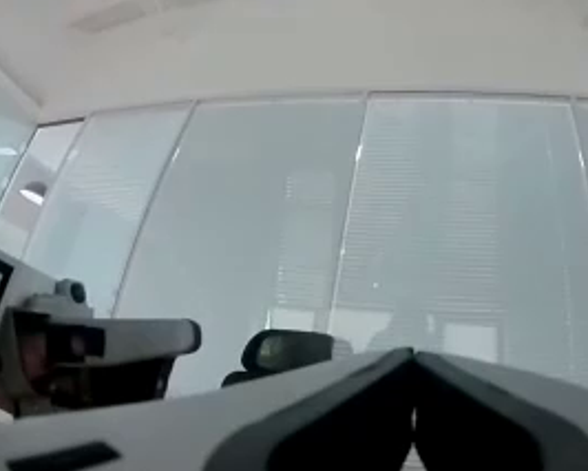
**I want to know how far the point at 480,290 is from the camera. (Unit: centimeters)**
111.2

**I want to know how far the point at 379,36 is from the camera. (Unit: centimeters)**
175.4

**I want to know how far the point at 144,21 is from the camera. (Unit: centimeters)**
287.7

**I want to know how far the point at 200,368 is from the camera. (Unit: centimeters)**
143.5

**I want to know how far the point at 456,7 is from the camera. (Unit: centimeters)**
164.2

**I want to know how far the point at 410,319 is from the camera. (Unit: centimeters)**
119.0

